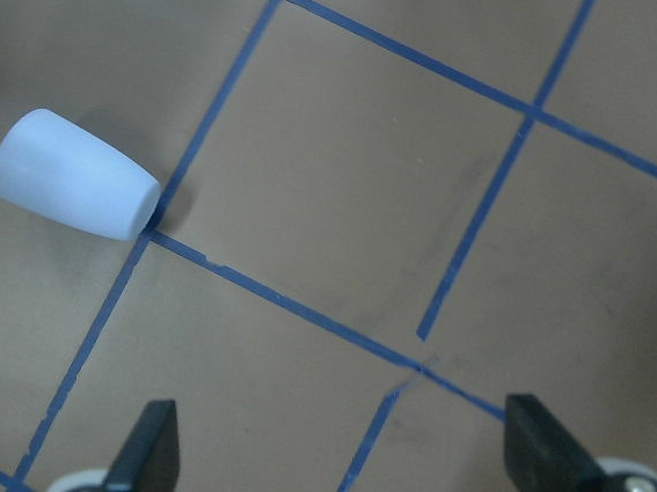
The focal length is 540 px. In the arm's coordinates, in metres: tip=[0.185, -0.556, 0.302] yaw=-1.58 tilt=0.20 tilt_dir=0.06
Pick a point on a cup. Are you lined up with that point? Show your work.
Cup: at (52, 168)
Going straight down, the gripper lands at: (321, 317)
Error right in the image ≈ -0.202 m
Error up in the image ≈ 0.122 m
Image right, in the arm's axes = (cos(yaw), sin(yaw)) = (cos(-1.58), sin(-1.58)) = (-0.009, -1.000)
Image up, in the arm's axes = (-sin(yaw), cos(yaw)) = (1.000, -0.009)
Move = error right × image right + error up × image up = -0.202 × (-0.009, -1.000) + 0.122 × (1.000, -0.009) = (0.124, 0.201) m
Goal = tip + move = (0.185, -0.556) + (0.124, 0.201) = (0.309, -0.355) m
Length of the move = √(0.124² + 0.201²) = 0.236 m
Lined up (within 0.02 m)? 0.236 ≥ 0.02, so no
